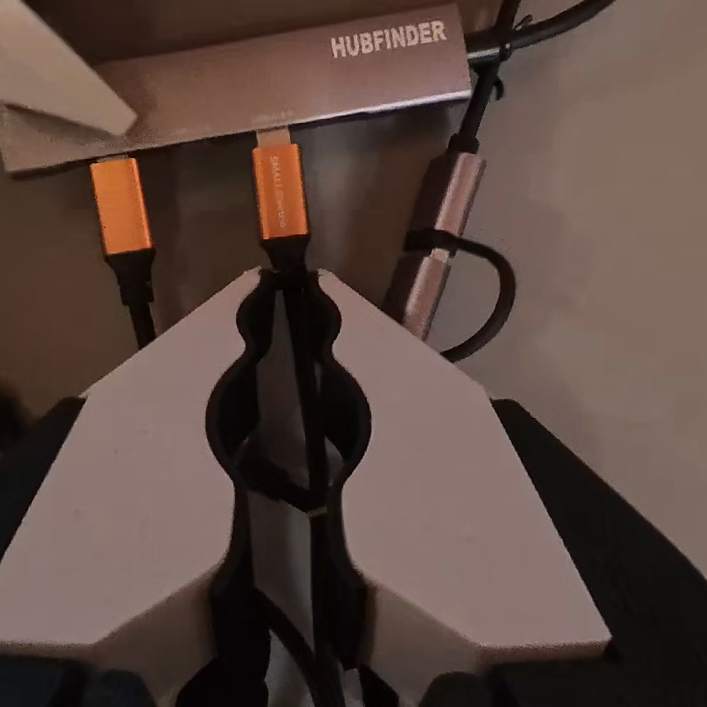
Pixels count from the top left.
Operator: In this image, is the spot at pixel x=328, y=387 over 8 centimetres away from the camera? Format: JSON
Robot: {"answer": true}
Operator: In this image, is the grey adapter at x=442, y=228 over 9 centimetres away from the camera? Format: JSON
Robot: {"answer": true}
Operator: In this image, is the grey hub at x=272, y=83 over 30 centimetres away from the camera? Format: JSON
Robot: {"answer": false}
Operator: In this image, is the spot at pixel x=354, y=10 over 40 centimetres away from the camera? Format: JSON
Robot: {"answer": false}
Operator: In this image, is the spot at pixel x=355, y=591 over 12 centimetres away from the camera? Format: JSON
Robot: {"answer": false}
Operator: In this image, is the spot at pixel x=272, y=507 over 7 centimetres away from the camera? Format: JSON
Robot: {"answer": true}
